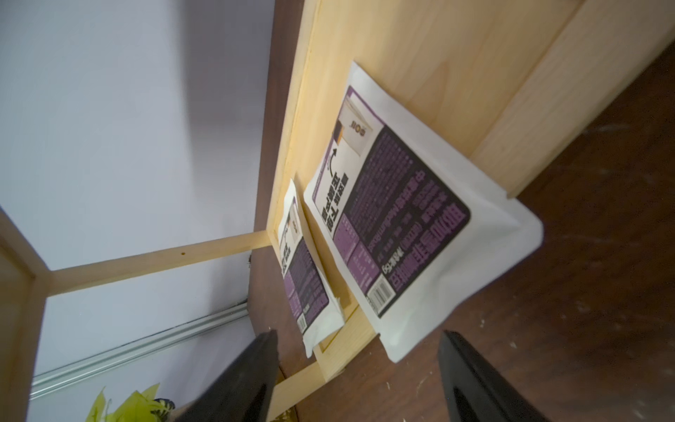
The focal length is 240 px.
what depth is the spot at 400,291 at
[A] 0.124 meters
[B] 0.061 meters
[A]
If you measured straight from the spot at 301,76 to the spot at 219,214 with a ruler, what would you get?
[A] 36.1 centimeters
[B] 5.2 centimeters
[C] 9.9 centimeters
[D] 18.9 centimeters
[A]
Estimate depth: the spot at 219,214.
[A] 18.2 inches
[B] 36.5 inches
[A]
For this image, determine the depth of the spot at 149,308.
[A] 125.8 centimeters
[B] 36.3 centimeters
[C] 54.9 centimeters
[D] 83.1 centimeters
[C]
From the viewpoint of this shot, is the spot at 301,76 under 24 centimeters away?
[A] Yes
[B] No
[A]
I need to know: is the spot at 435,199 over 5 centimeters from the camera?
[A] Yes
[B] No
[A]
